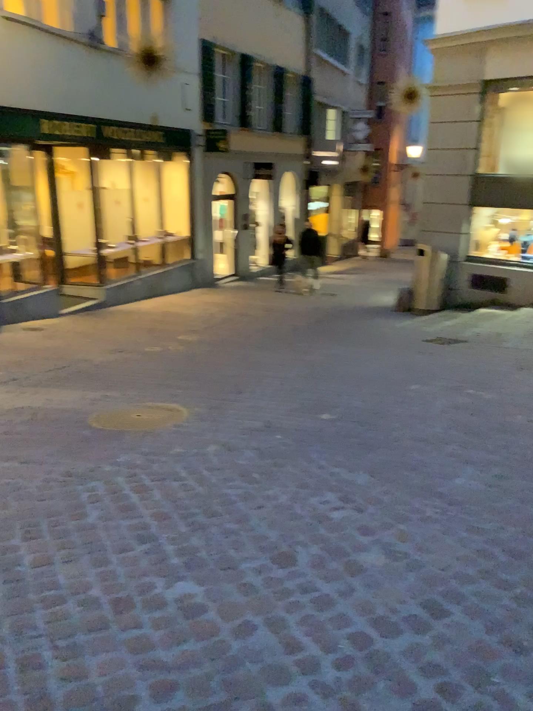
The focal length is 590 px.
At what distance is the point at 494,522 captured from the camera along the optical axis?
2611mm

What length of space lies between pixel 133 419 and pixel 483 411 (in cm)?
245

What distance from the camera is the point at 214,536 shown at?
248 cm

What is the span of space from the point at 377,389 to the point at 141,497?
8.07 feet

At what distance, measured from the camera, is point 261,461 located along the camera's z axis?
3270 millimetres

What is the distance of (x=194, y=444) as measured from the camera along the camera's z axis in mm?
3525

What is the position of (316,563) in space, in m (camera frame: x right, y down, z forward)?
(0.20, 0.84, 2.28)

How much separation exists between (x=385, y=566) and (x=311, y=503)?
23.3 inches

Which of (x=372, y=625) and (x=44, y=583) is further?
(x=44, y=583)

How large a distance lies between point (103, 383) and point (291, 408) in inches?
69.5

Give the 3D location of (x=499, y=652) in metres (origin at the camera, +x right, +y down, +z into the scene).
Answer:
(0.73, 0.94, 1.82)

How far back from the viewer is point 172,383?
494 cm

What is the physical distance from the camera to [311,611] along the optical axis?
78.6 inches

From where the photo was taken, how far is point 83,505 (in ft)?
8.94

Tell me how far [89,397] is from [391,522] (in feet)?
9.20

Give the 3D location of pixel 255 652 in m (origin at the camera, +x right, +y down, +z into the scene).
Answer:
(-0.03, 0.93, 1.80)

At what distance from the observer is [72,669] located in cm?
173

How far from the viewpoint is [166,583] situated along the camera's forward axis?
2146mm

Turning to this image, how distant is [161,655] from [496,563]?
1324mm
